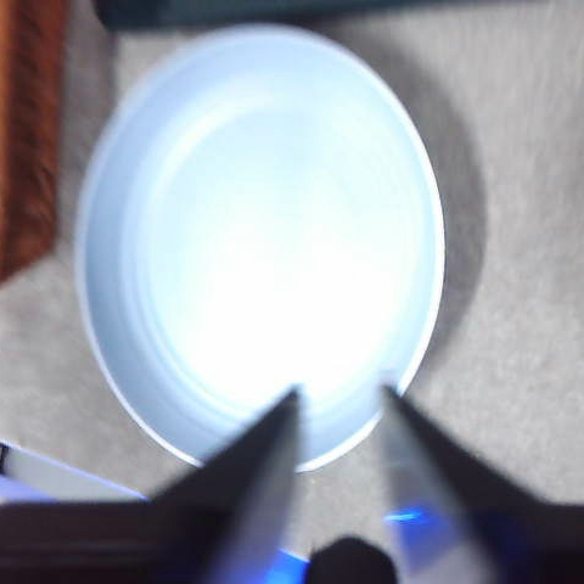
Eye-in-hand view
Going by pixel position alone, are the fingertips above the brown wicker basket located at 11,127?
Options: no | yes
no
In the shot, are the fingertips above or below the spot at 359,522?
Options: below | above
above
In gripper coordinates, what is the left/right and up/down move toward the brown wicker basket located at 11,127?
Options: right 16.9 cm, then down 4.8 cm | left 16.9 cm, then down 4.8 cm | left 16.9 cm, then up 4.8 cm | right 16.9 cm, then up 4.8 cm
left 16.9 cm, then up 4.8 cm
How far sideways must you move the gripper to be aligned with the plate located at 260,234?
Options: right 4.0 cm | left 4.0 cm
left 4.0 cm
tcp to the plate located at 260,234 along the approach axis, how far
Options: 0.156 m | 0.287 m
0.156 m
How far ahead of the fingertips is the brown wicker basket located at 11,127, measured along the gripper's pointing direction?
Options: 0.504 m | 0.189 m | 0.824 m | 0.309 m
0.189 m
